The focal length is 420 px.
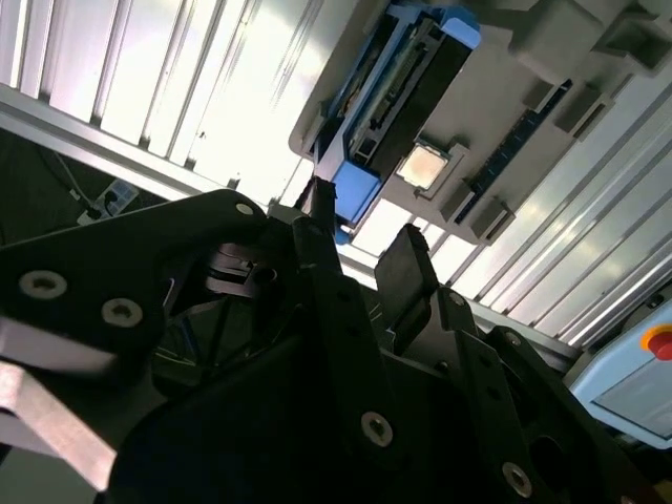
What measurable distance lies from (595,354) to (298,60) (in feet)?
1.40

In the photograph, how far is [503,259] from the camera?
16.53 inches

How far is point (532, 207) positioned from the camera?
0.39 metres

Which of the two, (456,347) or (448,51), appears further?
(448,51)

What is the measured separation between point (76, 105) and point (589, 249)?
48.5 centimetres

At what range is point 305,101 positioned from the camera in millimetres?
333

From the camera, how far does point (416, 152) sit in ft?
1.10

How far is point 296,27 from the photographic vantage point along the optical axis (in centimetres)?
30.5

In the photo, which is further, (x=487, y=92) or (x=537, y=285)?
(x=537, y=285)

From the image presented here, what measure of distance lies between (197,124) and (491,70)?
0.24 meters

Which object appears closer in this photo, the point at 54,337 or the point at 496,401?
the point at 54,337

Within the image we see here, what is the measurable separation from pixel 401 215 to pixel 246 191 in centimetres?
14.4

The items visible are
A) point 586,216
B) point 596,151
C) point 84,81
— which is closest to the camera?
point 84,81

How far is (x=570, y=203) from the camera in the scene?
1.267 feet

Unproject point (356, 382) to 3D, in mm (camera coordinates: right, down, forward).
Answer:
(4, 23, 72)

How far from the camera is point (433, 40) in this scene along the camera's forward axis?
171mm

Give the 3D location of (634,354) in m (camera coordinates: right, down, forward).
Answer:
(0.319, 0.112, 0.437)

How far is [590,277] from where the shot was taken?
1.419ft

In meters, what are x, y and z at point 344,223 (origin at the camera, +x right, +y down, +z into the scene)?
(0.005, -0.013, 0.211)

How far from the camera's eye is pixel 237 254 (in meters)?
0.11

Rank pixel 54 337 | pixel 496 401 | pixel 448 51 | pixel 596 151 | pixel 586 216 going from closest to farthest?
pixel 54 337, pixel 496 401, pixel 448 51, pixel 596 151, pixel 586 216

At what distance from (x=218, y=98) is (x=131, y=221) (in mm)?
272
